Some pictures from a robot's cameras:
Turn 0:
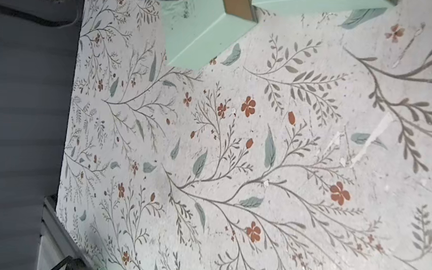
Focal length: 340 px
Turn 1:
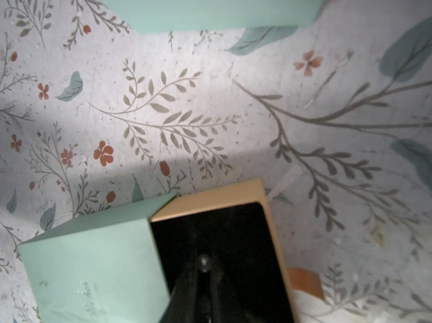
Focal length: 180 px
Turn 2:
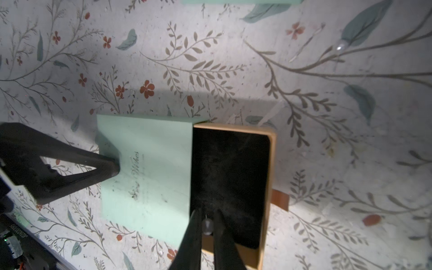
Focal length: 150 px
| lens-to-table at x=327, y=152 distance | 109 mm |
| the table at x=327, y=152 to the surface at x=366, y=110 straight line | 34 mm |
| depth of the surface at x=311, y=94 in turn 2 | 108 mm |
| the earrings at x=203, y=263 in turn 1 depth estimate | 85 mm |
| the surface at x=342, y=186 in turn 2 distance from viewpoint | 108 mm |
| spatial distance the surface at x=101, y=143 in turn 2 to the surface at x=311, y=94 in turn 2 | 169 mm |
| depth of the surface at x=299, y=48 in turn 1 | 87 mm |
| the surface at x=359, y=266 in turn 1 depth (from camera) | 95 mm |
